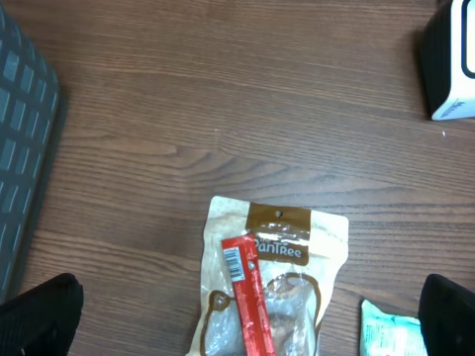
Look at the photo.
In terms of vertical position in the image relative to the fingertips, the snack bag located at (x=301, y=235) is further up.
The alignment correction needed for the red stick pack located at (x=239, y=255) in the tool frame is 7 millimetres to the left and 139 millimetres down.
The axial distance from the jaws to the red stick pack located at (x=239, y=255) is 186 millimetres.
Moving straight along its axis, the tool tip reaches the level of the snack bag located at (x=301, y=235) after 210 millimetres.
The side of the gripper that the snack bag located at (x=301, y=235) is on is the right.
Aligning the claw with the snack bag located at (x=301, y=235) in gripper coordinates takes 58 millimetres to the right and 132 millimetres down.
